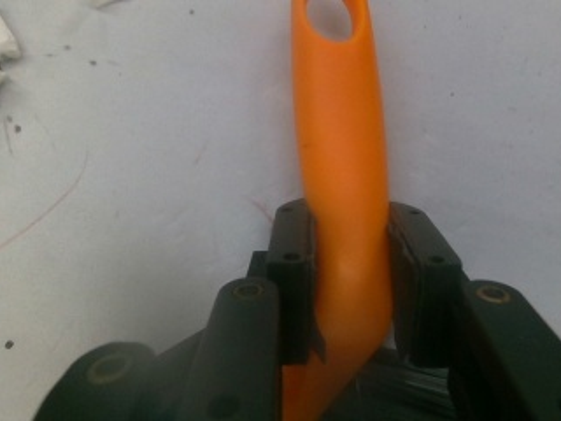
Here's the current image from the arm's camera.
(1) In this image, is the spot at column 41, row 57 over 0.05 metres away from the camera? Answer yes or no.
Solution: Yes.
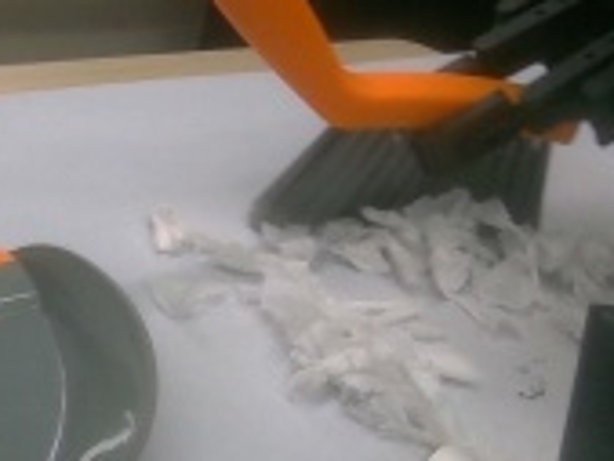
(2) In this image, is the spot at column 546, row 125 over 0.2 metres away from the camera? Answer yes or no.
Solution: Yes.
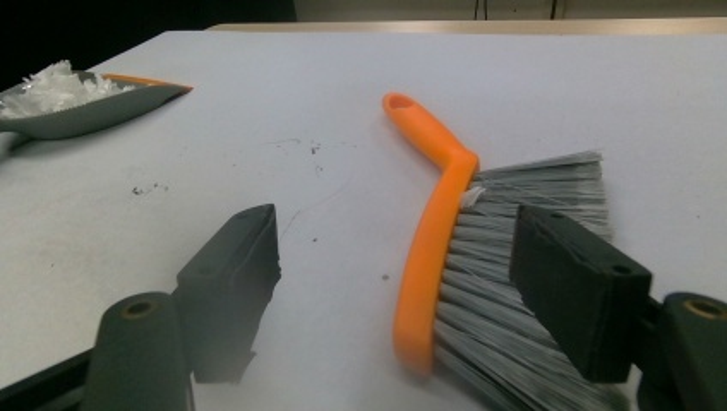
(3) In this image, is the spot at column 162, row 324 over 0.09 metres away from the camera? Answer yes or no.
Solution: No.
